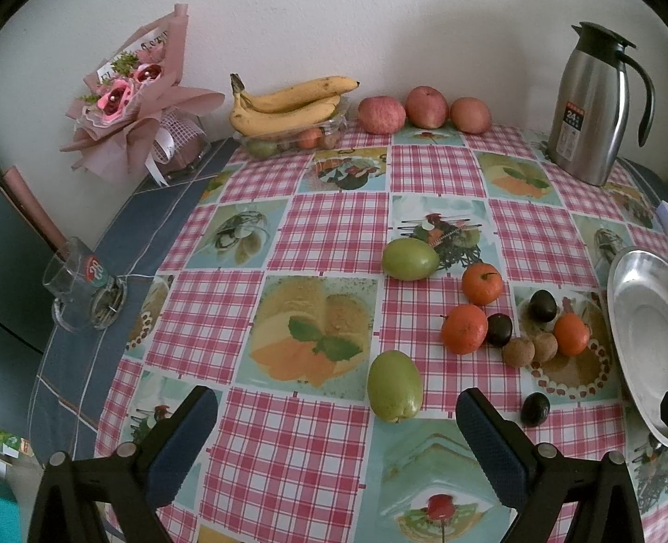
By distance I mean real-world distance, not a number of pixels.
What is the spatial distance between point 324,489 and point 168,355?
20.9cm

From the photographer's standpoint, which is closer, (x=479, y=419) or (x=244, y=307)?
(x=479, y=419)

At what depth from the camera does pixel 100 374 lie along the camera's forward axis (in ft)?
0.854

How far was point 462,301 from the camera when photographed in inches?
9.62

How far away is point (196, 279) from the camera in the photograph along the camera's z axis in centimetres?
32.1

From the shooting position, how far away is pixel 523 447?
0.058 metres

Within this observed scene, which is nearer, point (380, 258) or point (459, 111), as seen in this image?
point (380, 258)

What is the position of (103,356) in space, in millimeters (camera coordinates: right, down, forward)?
(-305, 101, 277)

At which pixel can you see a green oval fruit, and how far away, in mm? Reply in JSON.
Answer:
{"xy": [395, 386], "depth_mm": 178}

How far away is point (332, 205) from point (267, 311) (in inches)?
6.25

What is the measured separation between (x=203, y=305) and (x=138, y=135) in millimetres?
327

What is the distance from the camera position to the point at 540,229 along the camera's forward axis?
10.97 inches

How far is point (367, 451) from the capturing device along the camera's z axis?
0.180m

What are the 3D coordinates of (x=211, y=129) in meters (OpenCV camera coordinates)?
(-0.282, -0.338, 0.571)

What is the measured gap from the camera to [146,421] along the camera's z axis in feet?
0.709

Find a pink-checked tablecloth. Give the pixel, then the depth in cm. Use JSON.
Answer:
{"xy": [310, 237], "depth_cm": 32.7}

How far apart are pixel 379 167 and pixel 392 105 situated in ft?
0.448

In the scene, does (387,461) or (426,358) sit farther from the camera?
(426,358)

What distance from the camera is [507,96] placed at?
1.325 feet
